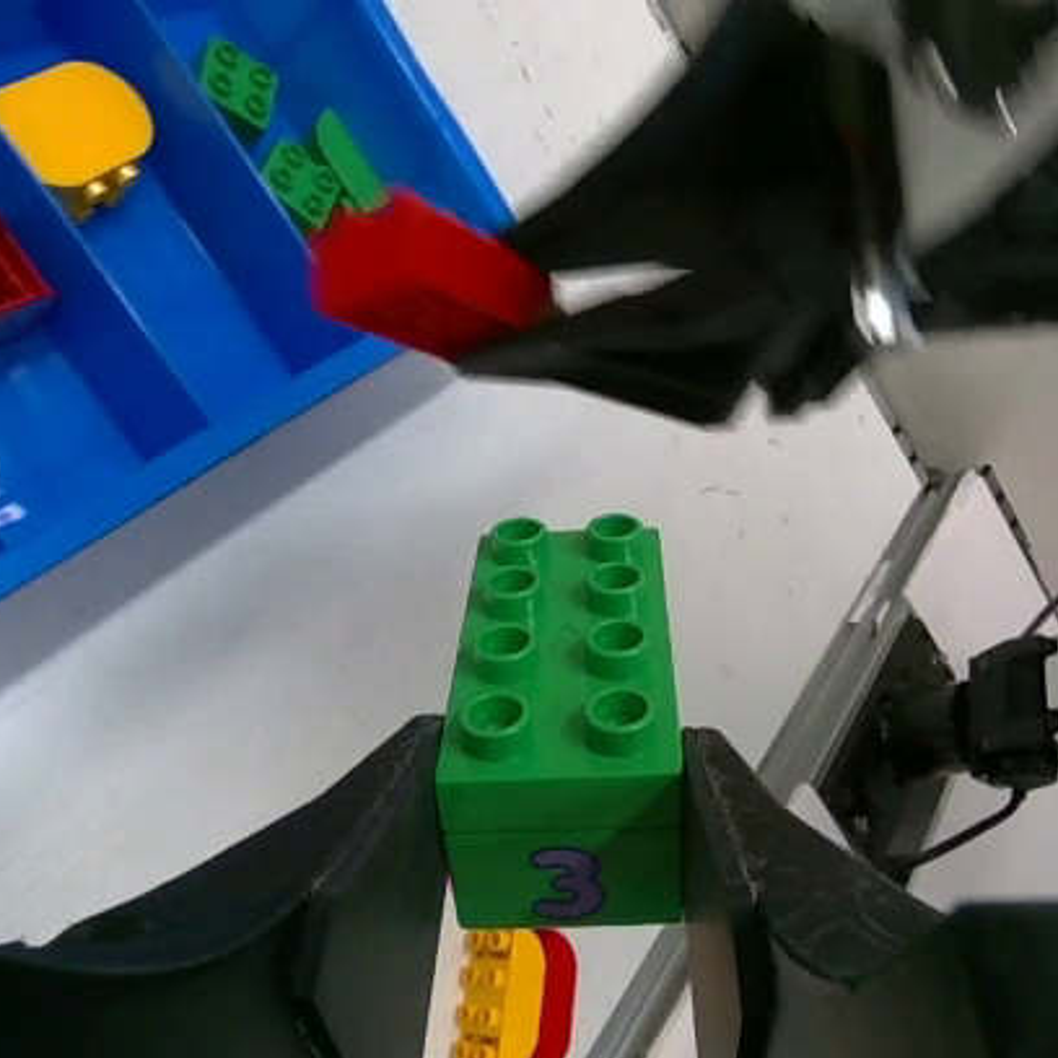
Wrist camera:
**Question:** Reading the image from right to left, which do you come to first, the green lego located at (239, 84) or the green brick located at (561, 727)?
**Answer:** The green brick

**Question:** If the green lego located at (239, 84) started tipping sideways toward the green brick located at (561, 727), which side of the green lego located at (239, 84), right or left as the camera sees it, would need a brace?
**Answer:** Right

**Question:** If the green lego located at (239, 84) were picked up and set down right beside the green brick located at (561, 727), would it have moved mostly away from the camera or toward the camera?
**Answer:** Toward the camera

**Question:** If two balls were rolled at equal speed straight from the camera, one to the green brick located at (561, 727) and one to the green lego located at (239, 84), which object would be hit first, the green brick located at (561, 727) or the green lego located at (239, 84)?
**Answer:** The green brick

